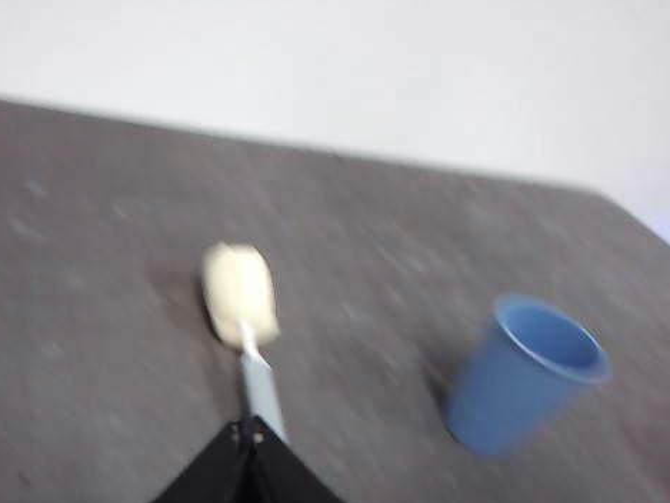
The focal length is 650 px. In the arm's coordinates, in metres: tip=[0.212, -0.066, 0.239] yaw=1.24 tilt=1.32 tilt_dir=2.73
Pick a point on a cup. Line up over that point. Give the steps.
Cup: pixel (526, 375)
Spot straight below the gripper: below the picture
Gap right in the picture ≈ 0.245 m
Gap up in the picture ≈ 0.247 m
Picture right, in the arm's axes = (cos(yaw), sin(yaw)) = (cos(1.24), sin(1.24)) = (0.325, 0.946)
Picture up, in the arm's axes = (-sin(yaw), cos(yaw)) = (-0.946, 0.325)
Move = gap right · picture right + gap up · picture up = 0.245 · (0.325, 0.946) + 0.247 · (-0.946, 0.325) = (-0.154, 0.312) m
Goal = tip + move = (0.212, -0.066) + (-0.154, 0.312) = (0.058, 0.246) m
Distance to move = √((-0.154)² + 0.312²) = 0.348 m
Lined up to begin with (within 0.02 m)? 0.348 ≥ 0.02, so no
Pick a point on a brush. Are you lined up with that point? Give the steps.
Brush: pixel (247, 319)
Spot straight below the gripper: below the picture
Gap right in the picture ≈ 0.059 m
Gap up in the picture ≈ 0.307 m
Picture right, in the arm's axes = (cos(yaw), sin(yaw)) = (cos(1.24), sin(1.24)) = (0.325, 0.946)
Picture up, in the arm's axes = (-sin(yaw), cos(yaw)) = (-0.946, 0.325)
Move = gap right · picture right + gap up · picture up = 0.059 · (0.325, 0.946) + 0.307 · (-0.946, 0.325) = (-0.271, 0.156) m
Goal = tip + move = (0.212, -0.066) + (-0.271, 0.156) = (-0.059, 0.090) m
Distance to move = √((-0.271)² + 0.156²) = 0.313 m
Lined up (within 0.02 m)? 0.313 ≥ 0.02, so no
